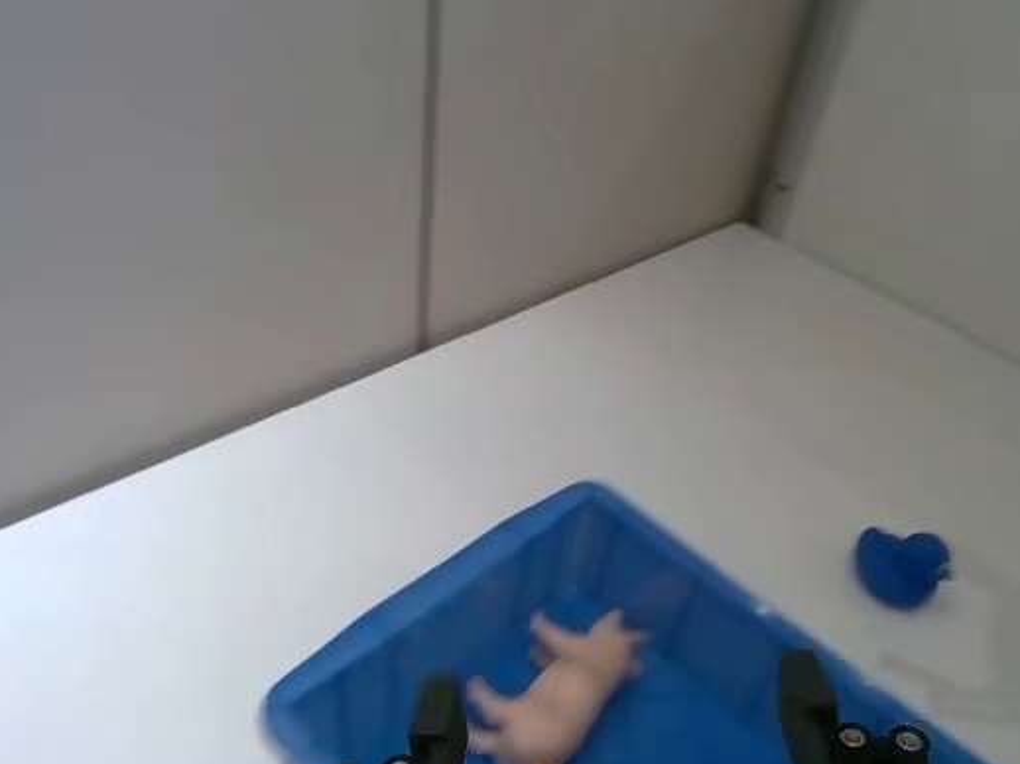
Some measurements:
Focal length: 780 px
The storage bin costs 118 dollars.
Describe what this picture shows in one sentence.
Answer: A pink toy pig lies in a blue bin on a white surface, with a small dark blue object off to the right and dark gripper fingers at the bottom edge.
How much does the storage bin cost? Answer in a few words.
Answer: 118 dollars
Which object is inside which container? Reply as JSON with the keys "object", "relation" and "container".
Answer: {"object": "pink toy pig", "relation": "in", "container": "blue bin"}
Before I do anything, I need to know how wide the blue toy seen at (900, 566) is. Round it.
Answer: About 5 cm, judging by the image.
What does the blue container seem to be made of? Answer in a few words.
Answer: Plastic
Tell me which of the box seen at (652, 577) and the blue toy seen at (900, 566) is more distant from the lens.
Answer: The blue toy is deeper.
